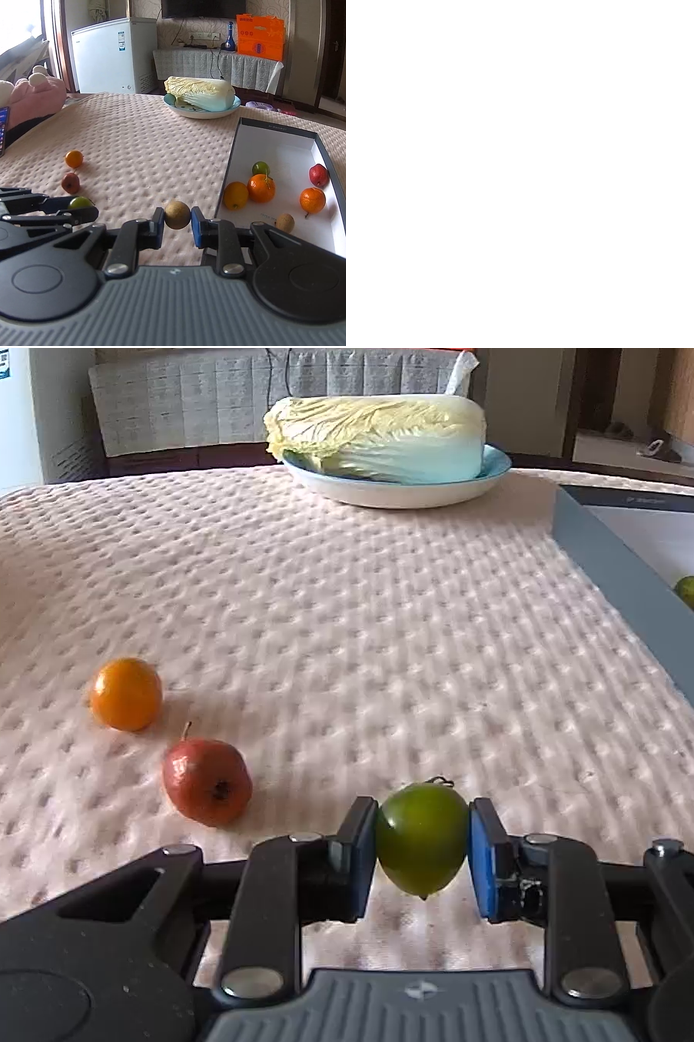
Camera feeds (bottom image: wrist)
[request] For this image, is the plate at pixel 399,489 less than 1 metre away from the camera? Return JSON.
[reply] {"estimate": true}
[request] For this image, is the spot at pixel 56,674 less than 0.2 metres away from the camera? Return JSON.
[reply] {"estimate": false}
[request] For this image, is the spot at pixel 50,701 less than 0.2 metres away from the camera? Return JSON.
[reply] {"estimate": false}
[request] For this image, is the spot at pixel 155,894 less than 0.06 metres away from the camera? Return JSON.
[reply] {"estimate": false}
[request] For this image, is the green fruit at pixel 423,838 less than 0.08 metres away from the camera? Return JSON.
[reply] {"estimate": false}
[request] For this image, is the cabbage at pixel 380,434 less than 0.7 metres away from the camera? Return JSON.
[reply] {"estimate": true}
